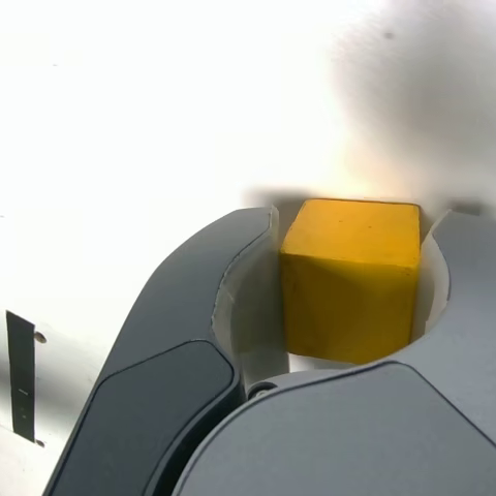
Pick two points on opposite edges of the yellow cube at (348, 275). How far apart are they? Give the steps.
True size ~ 5.5 cm
Endpoints: (343, 362), (353, 200)
Size in pixels = sqrt((353 - 343)**2 + (362 - 200)**2) = 162 px
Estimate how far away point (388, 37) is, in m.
0.12
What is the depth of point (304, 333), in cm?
12.7
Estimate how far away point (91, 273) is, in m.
0.21
